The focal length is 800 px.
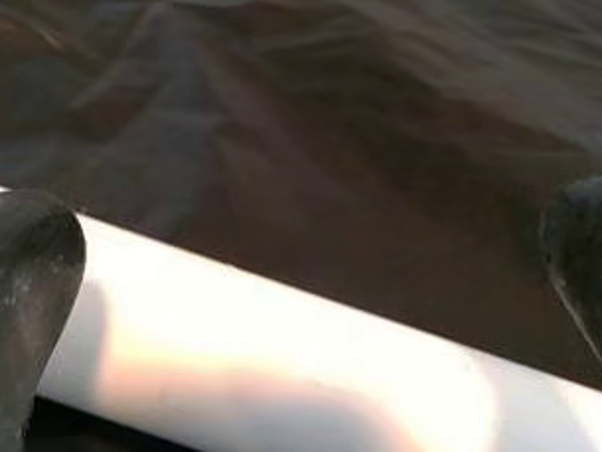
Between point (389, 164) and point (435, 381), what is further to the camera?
point (389, 164)

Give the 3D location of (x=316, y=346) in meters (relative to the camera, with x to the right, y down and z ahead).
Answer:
(0.002, 0.020, 0.134)

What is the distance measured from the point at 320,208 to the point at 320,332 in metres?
0.050

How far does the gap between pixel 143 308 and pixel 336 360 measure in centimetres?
3.3

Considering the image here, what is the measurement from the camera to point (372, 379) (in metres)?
0.132

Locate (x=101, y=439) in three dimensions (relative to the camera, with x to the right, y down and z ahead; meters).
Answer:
(-0.035, 0.037, 0.143)

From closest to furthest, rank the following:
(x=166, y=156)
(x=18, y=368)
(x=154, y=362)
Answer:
(x=18, y=368)
(x=154, y=362)
(x=166, y=156)

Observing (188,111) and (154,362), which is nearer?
(154,362)

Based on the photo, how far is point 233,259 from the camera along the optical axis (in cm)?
16.7

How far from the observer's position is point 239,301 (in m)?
0.137

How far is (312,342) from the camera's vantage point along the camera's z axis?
0.442 ft

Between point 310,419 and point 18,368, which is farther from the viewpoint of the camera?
point 310,419

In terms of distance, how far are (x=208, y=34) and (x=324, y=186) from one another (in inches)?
2.64

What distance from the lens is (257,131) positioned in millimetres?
200

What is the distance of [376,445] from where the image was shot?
5.10 inches

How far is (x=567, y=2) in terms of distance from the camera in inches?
11.04

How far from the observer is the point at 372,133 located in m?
0.203

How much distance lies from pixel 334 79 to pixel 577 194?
126 mm

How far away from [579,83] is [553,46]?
0.84 inches

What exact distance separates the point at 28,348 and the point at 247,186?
0.335 feet

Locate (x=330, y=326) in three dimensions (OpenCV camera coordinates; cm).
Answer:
(0.5, 1.7, 13.8)

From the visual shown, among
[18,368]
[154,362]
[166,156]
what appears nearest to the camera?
[18,368]

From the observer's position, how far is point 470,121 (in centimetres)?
20.7
